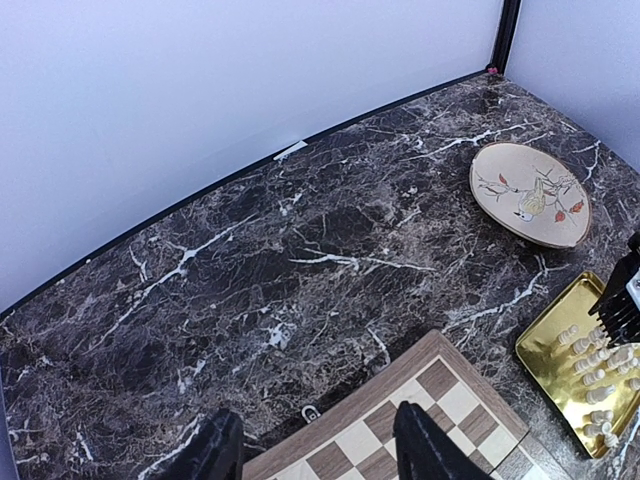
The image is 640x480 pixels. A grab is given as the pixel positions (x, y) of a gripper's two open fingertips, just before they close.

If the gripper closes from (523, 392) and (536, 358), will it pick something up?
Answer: Yes

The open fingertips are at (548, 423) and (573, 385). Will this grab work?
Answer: No

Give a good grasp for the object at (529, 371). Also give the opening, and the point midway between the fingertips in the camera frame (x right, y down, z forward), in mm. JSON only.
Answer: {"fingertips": [[524, 387], [541, 369]], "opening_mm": 30, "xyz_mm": [232, 144, 289]}

